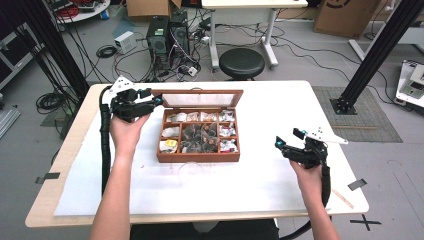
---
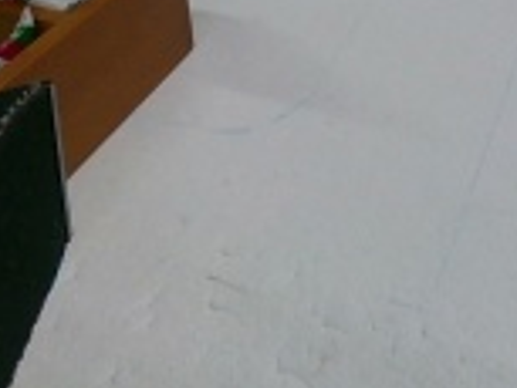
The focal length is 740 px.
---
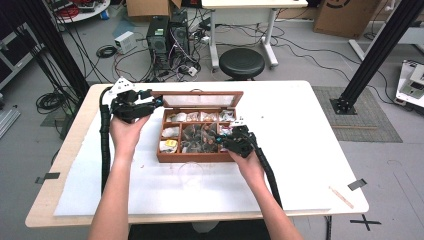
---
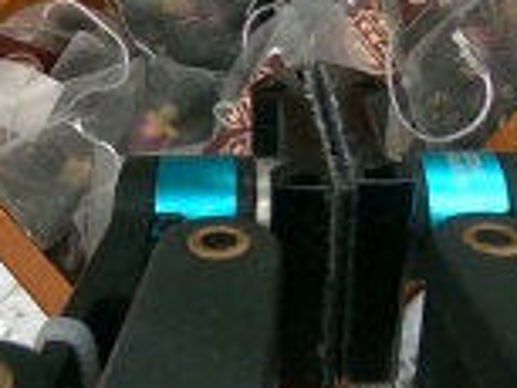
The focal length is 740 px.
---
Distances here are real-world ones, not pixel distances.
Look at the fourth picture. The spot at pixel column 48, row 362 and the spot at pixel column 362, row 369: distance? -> 4.9 centimeters
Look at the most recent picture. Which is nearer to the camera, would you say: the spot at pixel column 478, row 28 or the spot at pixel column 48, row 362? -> The spot at pixel column 48, row 362
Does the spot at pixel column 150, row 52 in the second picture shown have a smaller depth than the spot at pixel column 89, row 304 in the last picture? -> No
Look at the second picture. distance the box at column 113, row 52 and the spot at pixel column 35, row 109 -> 17.4 centimeters
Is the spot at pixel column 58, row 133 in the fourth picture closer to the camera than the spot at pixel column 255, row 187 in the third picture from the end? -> Yes
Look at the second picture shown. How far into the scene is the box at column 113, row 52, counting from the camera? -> 26.8 centimeters
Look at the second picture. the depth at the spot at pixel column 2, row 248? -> 8.9 centimeters
